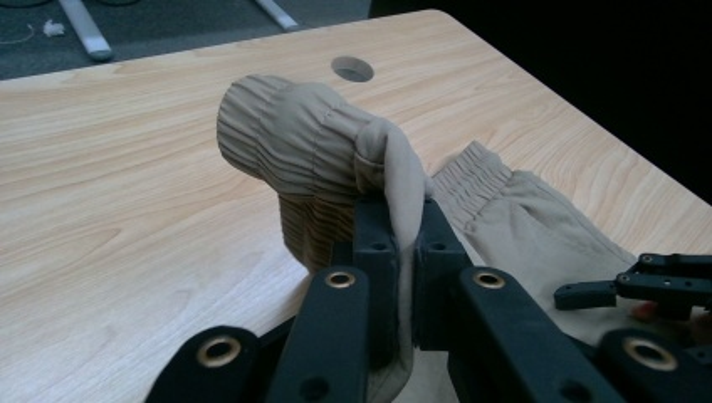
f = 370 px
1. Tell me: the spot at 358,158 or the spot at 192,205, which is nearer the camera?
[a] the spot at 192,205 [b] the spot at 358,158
b
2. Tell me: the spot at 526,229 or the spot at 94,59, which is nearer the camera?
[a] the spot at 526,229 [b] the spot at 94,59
a
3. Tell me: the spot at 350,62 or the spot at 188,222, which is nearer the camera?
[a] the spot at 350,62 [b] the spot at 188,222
b
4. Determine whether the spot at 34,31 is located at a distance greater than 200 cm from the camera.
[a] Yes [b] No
b
